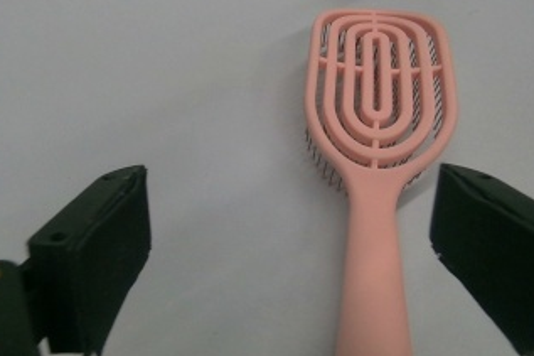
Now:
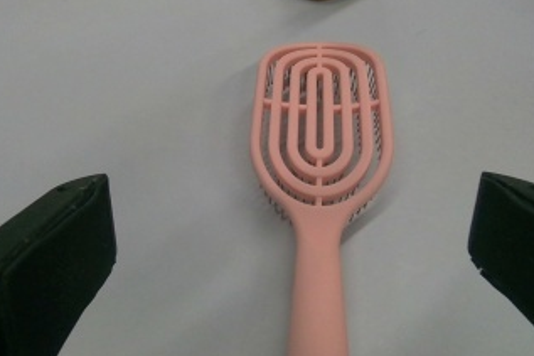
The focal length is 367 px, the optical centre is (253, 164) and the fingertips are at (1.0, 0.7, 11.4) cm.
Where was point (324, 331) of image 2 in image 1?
[383, 293]
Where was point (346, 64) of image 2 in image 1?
[404, 31]
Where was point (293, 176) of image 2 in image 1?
[349, 136]
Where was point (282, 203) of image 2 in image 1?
[336, 163]
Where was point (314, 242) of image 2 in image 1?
[369, 204]
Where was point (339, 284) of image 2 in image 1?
[397, 247]
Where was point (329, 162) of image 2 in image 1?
[386, 125]
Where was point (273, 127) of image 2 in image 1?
[329, 86]
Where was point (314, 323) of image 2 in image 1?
[372, 284]
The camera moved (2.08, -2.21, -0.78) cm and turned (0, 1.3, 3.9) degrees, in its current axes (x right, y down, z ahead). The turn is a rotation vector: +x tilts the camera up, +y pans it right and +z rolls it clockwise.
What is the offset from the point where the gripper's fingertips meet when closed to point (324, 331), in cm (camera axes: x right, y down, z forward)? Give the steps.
In image 1: (383, 293)
Lens distortion: small
With the camera's turn undone = (383, 293) rotated by (0, -1.3, -3.9) degrees = (382, 283)
Disparity in x = 382 − 324 = 58 px
Pixels from centre = 382 − 253 = 129 px
Depth = (focal length × move right − pixels from centre × move ahead) ÷ disparity = (367 × 2.08 − 129 × (-0.78)) ÷ 58 = (763.36 − (-100.62)) ÷ 58 = 863.98 ÷ 58 = 14.9 cm
Right of the camera = (x − centre x) × depth ÷ focal length = (324 − 253) × 14.9 ÷ 367 = 2.9 cm
Down from the camera = (y − centre y) × depth ÷ focal length = (331 − 164) × 14.9 ÷ 367 = 6.8 cm
Offset = (right, down, depth) − fingertips = (2.9, 6.8, 14.9) − (1.0, 0.7, 11.4) = (1.9, 6.1, 3.5) cm
Between the fingers? no
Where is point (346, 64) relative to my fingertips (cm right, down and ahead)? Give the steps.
In image 1: (404, 31)
Lens distortion: small
With the camera's turn undone = (404, 31) rotated by (0, -1.3, -3.9) degrees = (385, 23)
Disparity in y = 23 − 64 = -41 px
Pixels from centre = 23 − 164 = -141 px
Depth = (focal length × move down − pixels from centre × move ahead) ÷ disparity = (367 × (-2.21) − (-141) × (-0.78)) ÷ (-41) = (-811.07 − 109.98) ÷ (-41) = -921.05 ÷ (-41) = 22.5 cm
Right of the camera = (x − centre x) × depth ÷ focal length = (346 − 253) × 22.5 ÷ 367 = 5.7 cm
Down from the camera = (y − centre y) × depth ÷ focal length = (64 − 164) × 22.5 ÷ 367 = -6.1 cm
Offset = (right, down, depth) − fingertips = (5.7, -6.1, 22.5) − (1.0, 0.7, 11.4) = (4.7, -6.8, 11.1) cm
Between the fingers? no
